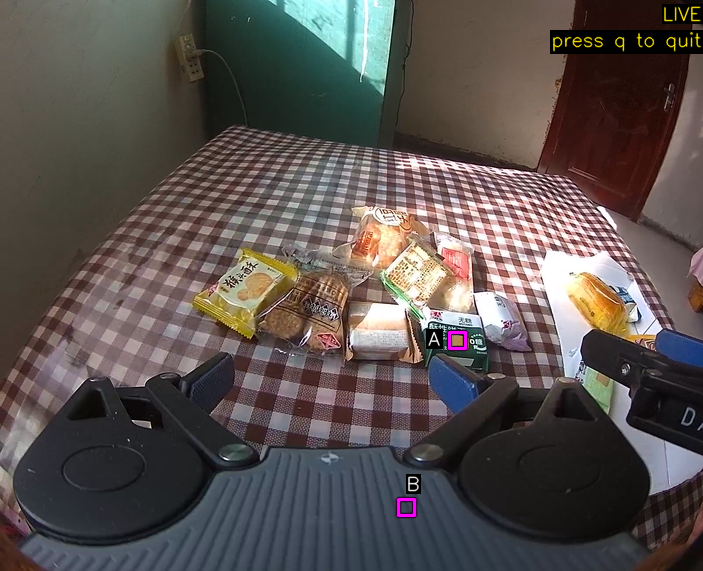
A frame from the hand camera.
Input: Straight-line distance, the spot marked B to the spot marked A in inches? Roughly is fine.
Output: 9 in.
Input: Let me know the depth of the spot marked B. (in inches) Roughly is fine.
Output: 2 in.
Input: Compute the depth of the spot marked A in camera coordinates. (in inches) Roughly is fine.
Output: 10 in.
